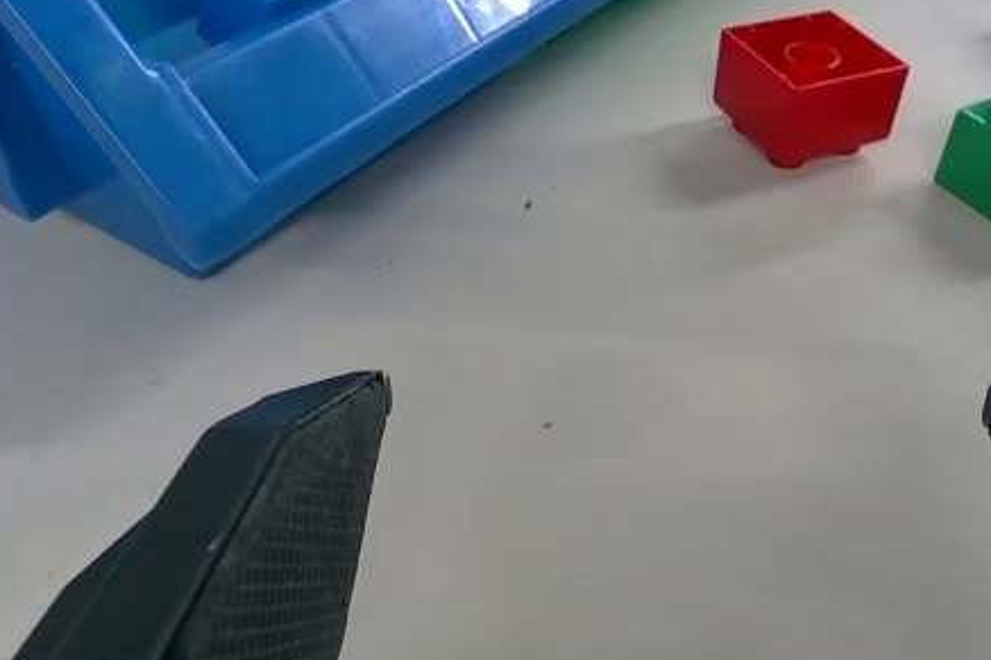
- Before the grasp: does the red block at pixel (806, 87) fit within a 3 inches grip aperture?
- Yes
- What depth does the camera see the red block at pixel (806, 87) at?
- 19.5 centimetres
